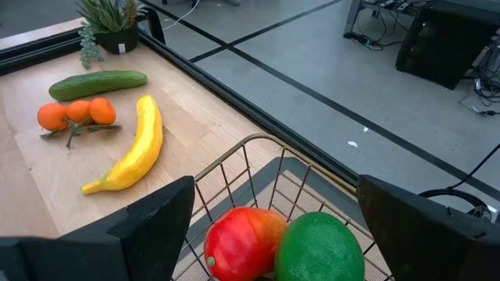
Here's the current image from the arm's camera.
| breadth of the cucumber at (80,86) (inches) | 1.4 |
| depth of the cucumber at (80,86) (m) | 0.447 |
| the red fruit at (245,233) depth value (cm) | 20.4 |
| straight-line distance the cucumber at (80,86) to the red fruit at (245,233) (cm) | 42.3 |
